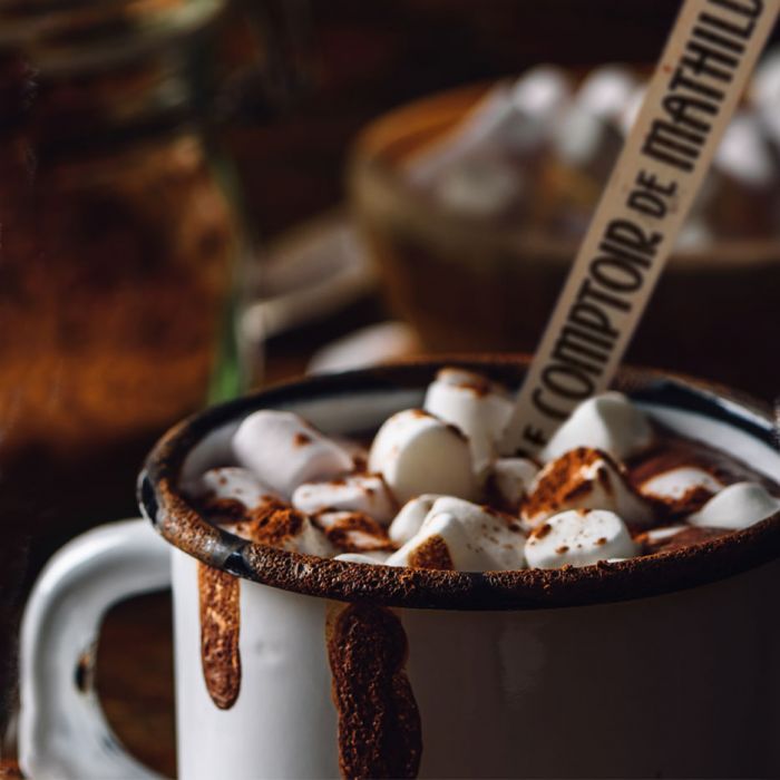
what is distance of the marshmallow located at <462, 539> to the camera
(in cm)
27.8cm
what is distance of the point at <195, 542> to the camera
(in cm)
27.9cm
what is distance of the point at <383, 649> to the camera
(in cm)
26.8cm
